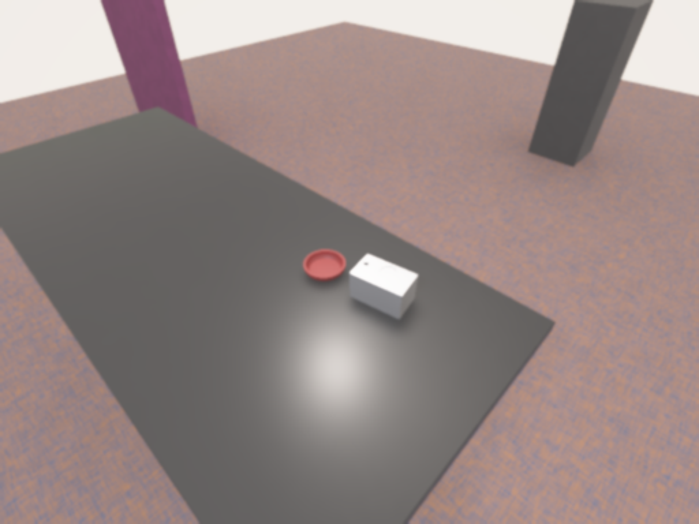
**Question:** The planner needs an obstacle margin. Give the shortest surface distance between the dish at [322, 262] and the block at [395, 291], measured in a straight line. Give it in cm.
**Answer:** 4.1

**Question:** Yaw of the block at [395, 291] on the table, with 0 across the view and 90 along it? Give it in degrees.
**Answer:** 33

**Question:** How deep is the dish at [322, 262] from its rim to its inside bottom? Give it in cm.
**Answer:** 1.5

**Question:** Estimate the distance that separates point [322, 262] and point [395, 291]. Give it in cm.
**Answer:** 20.0

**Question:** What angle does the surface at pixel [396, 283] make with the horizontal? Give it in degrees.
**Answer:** 2

